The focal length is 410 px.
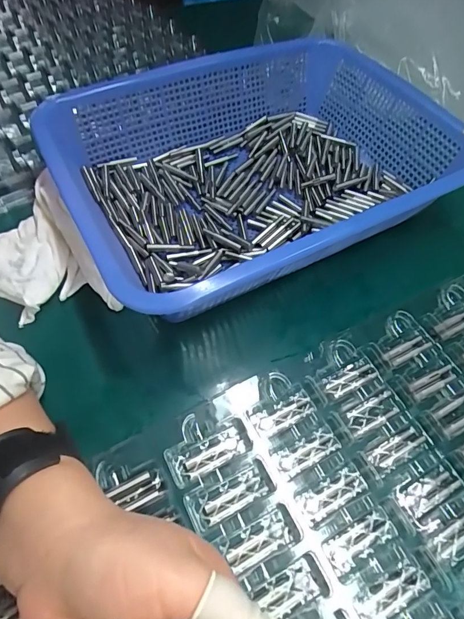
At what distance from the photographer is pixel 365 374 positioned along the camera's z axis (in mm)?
323

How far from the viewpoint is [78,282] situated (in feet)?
1.169

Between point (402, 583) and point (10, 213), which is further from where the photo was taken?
point (10, 213)

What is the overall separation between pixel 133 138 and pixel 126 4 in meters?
0.332

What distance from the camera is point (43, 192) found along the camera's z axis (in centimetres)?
36.1

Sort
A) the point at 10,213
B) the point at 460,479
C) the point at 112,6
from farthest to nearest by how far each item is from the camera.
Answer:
the point at 112,6
the point at 10,213
the point at 460,479

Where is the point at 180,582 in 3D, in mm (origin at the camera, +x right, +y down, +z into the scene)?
(-21, 111, 173)

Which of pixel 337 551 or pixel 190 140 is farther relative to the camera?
pixel 190 140

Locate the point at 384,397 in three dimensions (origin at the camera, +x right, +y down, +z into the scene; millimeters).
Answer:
(116, 67, 312)

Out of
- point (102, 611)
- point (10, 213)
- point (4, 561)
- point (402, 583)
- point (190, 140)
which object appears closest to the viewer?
point (102, 611)

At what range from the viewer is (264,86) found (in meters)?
0.471

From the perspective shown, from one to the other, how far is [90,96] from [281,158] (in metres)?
0.208

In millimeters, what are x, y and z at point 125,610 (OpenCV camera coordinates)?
(-43, 120, 170)

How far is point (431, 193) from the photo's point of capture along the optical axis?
32.4 centimetres

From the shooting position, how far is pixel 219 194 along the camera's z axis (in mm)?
422

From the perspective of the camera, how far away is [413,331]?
34.4 centimetres

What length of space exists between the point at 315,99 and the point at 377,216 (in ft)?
0.912

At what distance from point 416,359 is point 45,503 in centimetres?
27.5

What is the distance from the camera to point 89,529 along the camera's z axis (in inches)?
7.40

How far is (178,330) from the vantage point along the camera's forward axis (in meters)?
0.347

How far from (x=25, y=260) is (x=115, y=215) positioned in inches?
3.51

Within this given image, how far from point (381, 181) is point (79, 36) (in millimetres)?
478

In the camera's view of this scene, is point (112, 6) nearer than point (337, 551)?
No
